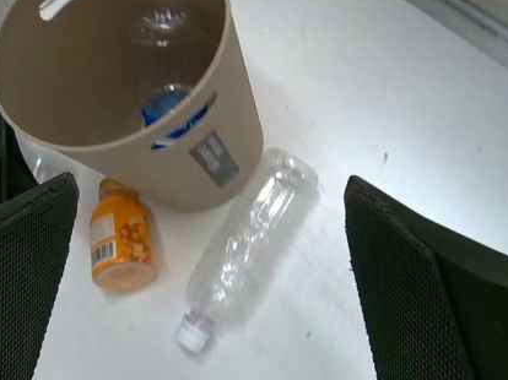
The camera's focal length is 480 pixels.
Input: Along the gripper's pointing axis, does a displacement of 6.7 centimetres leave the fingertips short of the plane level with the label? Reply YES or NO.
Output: YES
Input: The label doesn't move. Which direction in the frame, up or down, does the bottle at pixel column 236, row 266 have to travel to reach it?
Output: up
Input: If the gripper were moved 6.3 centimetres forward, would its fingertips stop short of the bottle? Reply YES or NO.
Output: YES
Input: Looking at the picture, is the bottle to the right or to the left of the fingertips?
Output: right
